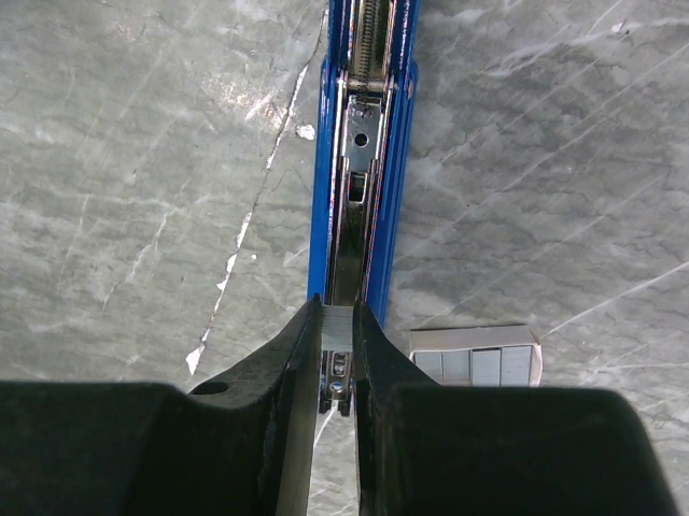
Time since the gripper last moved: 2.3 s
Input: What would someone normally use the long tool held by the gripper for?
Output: It is normally used to fasten sheets of paper together with staples.
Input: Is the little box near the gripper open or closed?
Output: The little box is open, with its contents showing.
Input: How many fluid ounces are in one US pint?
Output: 16 fluid ounces
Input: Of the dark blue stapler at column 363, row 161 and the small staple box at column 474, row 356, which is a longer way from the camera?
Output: small staple box
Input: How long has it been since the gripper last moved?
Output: 2.3 seconds
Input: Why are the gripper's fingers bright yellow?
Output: They aren't yellow; they're black.
